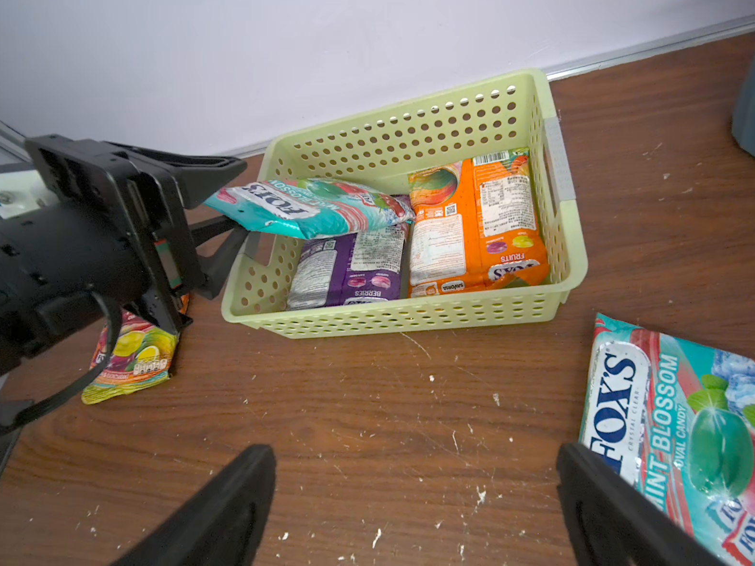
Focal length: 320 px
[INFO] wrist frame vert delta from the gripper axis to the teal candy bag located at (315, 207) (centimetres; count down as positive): -0.7
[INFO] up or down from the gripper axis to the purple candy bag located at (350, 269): down
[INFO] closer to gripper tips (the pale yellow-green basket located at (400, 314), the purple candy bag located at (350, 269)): pale yellow-green basket
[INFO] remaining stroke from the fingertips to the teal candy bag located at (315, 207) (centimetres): 24.4
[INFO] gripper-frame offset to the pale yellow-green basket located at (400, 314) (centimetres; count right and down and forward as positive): 0.2, 5.5, 16.3
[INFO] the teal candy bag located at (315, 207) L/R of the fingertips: left
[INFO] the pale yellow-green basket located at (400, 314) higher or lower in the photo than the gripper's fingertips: higher
